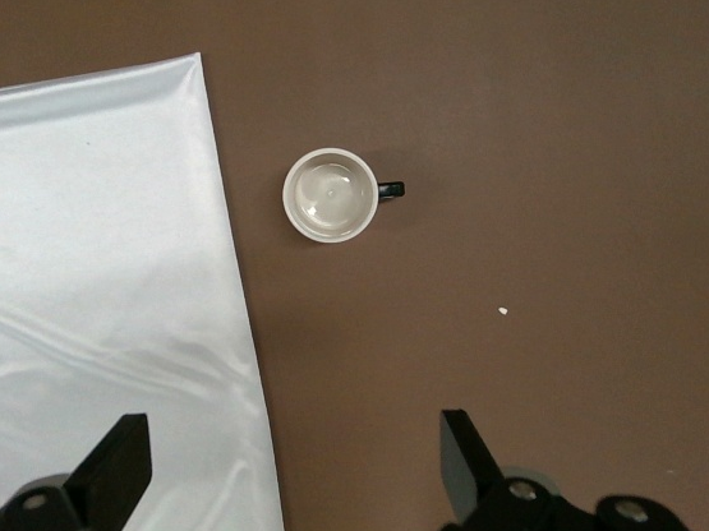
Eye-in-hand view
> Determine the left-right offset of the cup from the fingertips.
My estimate is 1.9 cm to the right.
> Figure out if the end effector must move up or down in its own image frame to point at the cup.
Camera frame says up.
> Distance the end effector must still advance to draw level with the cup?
Around 42.0 cm forward.
